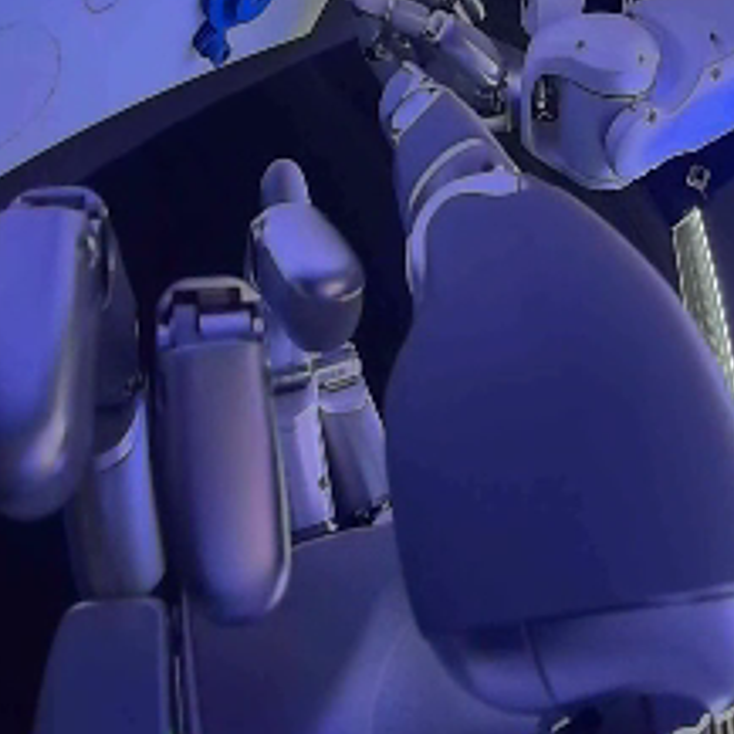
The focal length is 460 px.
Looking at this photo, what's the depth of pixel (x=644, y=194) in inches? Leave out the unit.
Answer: 87.9
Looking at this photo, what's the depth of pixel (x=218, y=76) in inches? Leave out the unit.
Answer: 13.7
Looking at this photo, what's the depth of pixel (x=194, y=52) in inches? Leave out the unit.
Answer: 10.8
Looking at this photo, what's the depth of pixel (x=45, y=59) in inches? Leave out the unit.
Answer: 6.6
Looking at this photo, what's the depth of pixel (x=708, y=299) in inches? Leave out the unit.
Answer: 72.2
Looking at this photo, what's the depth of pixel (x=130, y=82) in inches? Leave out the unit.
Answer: 9.5
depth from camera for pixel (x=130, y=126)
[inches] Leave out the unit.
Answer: 11.8
